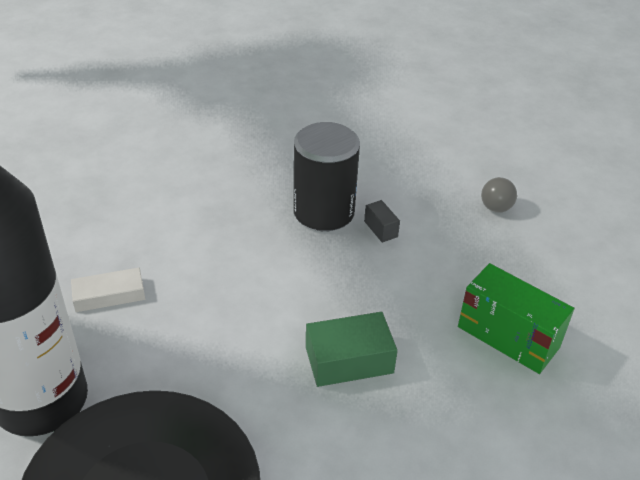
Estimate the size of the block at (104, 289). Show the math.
Real size: about 7.2 cm
Opposite edges: (72, 295), (142, 283)
Size in pixels = sqrt((142 - 72)^2 + (295 - 283)^2) = 71 px
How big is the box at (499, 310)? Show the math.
Real size: about 10.5 cm
Opposite edges: (465, 292), (561, 343)
Size in pixels = sqrt((561 - 465)^2 + (343 - 292)^2) = 109 px
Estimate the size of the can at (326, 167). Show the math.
Real size: about 12.5 cm
Opposite edges: (325, 230), (327, 122)
Size in pixels = sqrt((327 - 325)^2 + (230 - 122)^2) = 108 px
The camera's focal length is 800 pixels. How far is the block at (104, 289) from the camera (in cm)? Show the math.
Distance = focal length * real size / size in pixels = 800 * 7.2 / 71 = 81.1 cm
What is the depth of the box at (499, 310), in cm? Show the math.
Distance = focal length * real size / size in pixels = 800 * 10.5 / 109 = 77.1 cm
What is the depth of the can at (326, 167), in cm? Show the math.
Distance = focal length * real size / size in pixels = 800 * 12.5 / 108 = 92.6 cm
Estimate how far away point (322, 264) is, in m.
0.90
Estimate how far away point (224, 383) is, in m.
0.78
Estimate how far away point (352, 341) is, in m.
0.77
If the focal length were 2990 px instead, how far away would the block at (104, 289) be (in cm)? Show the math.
Distance = focal length * real size / size in pixels = 2990 * 7.2 / 71 = 303.2 cm
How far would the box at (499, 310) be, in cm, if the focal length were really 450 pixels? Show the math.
Distance = focal length * real size / size in pixels = 450 * 10.5 / 109 = 43.3 cm
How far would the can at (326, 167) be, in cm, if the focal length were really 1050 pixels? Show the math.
Distance = focal length * real size / size in pixels = 1050 * 12.5 / 108 = 121.5 cm
